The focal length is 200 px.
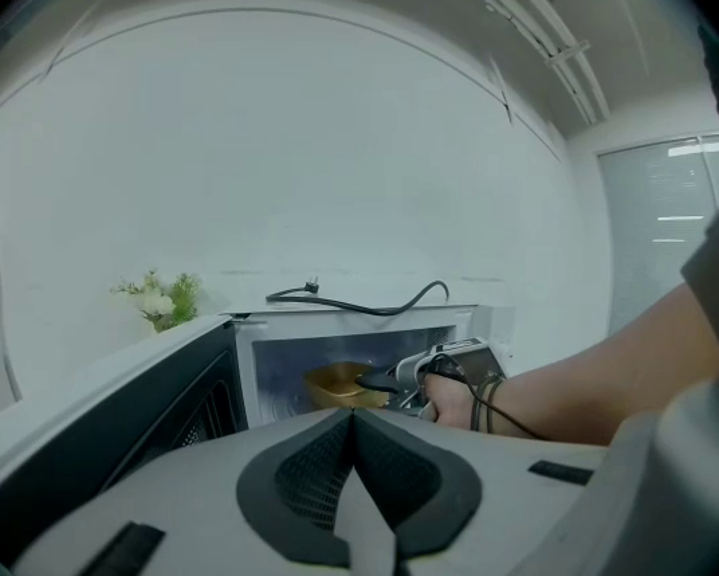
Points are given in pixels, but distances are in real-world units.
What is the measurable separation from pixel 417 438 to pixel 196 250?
58.6cm

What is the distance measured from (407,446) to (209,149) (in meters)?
0.718

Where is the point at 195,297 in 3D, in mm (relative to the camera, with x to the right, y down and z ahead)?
(-412, 17, 424)

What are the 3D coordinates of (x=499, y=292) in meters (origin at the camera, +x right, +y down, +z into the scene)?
(0.611, 0.009, 0.787)

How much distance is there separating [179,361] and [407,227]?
640mm

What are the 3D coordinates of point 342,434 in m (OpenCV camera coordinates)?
(-0.008, 0.073, 0.086)

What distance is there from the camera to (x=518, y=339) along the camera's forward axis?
85.4 cm

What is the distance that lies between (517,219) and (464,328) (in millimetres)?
921

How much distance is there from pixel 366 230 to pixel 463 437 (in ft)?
1.850

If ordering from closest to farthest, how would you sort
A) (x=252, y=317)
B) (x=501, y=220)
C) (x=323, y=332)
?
(x=252, y=317)
(x=323, y=332)
(x=501, y=220)

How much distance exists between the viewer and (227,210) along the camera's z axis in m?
0.453

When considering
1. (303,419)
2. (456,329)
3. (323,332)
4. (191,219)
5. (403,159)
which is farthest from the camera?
(403,159)

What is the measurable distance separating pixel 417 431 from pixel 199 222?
607mm

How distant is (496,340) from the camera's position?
0.287 m

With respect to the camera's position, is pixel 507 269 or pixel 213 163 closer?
pixel 213 163

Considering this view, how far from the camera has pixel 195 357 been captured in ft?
0.314

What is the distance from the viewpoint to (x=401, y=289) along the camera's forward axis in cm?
61.7

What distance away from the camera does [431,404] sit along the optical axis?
0.570ft

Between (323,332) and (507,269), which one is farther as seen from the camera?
(507,269)

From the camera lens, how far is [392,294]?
0.606m

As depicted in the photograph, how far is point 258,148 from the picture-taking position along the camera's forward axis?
0.473 meters

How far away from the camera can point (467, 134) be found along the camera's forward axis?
0.744 meters

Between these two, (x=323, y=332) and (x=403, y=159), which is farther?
(x=403, y=159)
